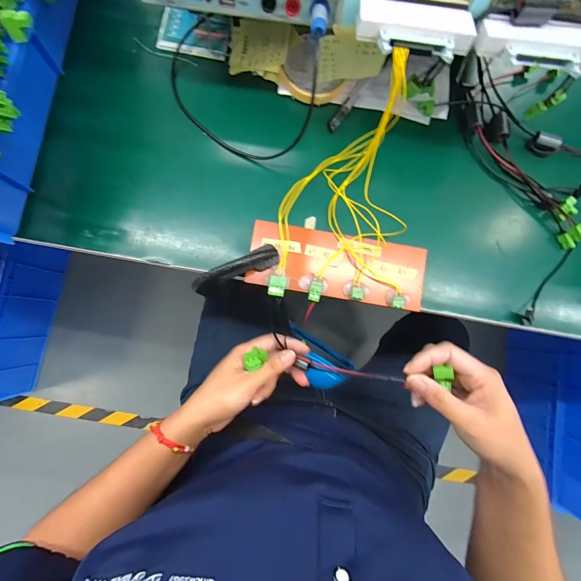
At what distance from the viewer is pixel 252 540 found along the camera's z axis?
19.9 centimetres

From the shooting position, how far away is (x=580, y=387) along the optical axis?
0.789 m

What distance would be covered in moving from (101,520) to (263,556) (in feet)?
0.631

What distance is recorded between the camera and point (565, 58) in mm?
253

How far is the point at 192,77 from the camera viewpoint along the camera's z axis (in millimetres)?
364

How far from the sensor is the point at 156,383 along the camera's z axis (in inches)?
40.90

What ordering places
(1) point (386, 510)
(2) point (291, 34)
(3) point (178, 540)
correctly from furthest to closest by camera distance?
(2) point (291, 34) > (1) point (386, 510) > (3) point (178, 540)

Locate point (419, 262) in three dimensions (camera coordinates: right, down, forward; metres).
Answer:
(0.146, -0.032, 0.335)

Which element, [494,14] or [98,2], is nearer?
[494,14]

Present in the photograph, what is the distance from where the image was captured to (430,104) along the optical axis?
357 mm

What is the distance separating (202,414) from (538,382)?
3.409 ft

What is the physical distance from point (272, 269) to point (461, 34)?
265 mm

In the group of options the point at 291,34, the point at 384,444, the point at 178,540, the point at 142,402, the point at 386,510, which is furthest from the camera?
the point at 142,402

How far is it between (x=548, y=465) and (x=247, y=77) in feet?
3.918

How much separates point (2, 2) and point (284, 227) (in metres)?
0.298

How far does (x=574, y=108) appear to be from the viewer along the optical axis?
0.409 meters

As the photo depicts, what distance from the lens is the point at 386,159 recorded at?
45.9 centimetres

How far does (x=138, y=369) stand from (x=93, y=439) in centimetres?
43.1

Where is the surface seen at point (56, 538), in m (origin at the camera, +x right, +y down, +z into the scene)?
(-0.216, 0.228, 0.272)

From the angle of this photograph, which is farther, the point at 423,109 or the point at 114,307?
the point at 114,307

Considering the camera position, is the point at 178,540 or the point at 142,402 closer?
the point at 178,540

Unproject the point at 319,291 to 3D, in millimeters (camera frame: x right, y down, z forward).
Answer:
(31, 1, 318)

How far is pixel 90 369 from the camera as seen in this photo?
40.15 inches
